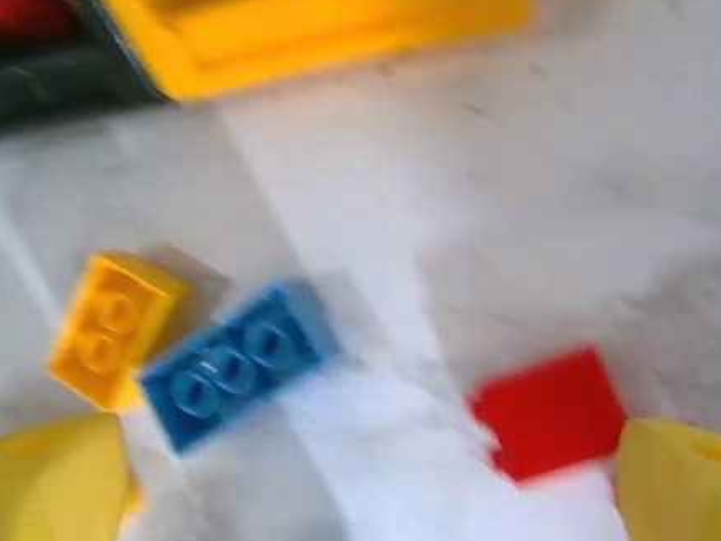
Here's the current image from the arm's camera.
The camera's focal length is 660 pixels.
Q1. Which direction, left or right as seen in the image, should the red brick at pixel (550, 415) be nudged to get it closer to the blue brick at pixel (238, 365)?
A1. left

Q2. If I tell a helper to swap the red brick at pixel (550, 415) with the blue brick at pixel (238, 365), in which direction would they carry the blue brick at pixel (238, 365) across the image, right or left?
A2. right

